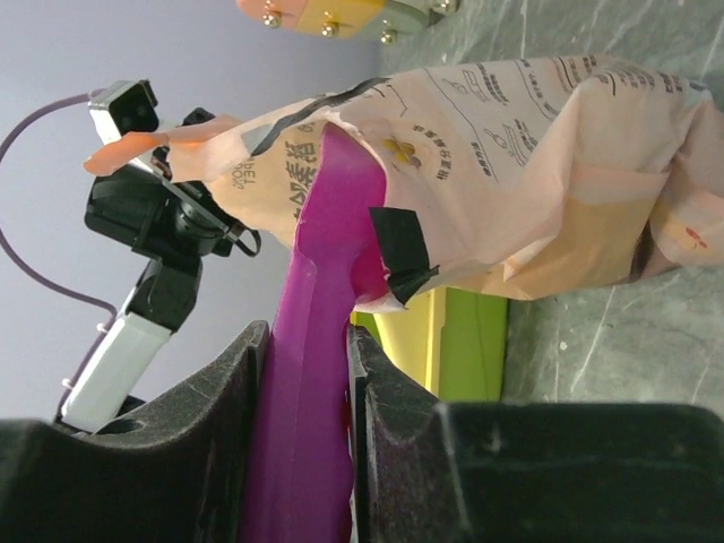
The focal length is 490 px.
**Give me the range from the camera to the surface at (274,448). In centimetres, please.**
10cm

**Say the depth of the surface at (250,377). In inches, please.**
4in

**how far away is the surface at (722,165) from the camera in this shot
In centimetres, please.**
22cm

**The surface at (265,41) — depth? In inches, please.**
35in

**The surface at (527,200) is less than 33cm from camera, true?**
yes

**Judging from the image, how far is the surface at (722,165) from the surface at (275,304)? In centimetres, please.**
79cm

